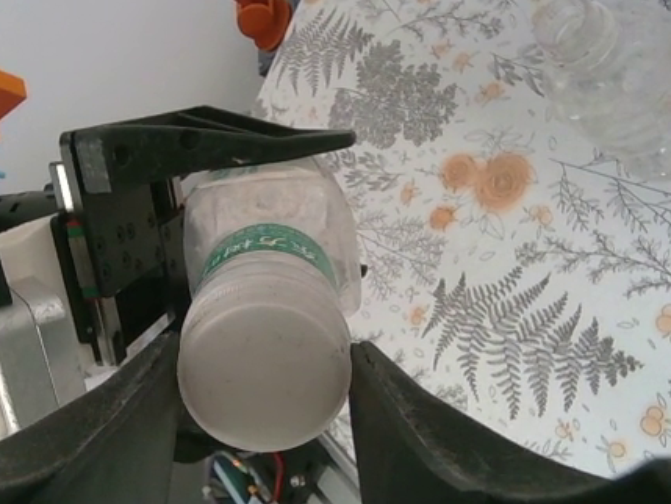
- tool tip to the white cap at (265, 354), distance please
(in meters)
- approximately 0.015 m
